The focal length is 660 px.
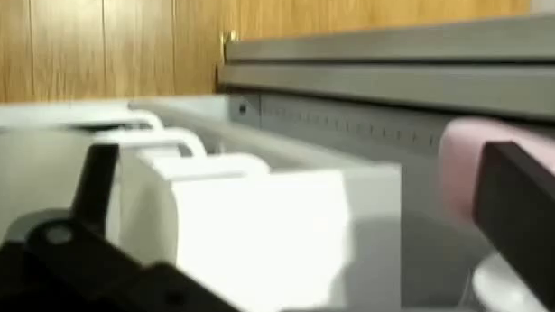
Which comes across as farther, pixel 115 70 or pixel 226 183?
pixel 115 70

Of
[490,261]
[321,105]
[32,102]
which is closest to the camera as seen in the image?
[490,261]

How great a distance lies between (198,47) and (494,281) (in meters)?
1.005

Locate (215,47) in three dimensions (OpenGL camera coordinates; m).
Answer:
(-0.120, 0.210, -1.265)

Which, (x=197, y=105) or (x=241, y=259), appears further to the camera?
(x=197, y=105)

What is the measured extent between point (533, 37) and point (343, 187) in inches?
7.54

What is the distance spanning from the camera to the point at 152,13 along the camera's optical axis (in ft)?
3.968

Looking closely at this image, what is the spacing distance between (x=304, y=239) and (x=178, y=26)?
0.902 m

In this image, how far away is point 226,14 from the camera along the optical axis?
49.97 inches

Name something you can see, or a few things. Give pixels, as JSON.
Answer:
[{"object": "cap", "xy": [1, 179]}]

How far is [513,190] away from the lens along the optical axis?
6.07 inches

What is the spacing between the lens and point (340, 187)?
1.336 ft

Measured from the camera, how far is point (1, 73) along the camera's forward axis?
3.669ft

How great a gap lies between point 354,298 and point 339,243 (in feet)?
0.112

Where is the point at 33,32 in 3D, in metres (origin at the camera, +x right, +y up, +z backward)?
(-0.437, 0.220, -1.130)

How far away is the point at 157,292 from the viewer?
0.094 m

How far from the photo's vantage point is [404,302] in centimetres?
43.0

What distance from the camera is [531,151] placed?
0.298 meters
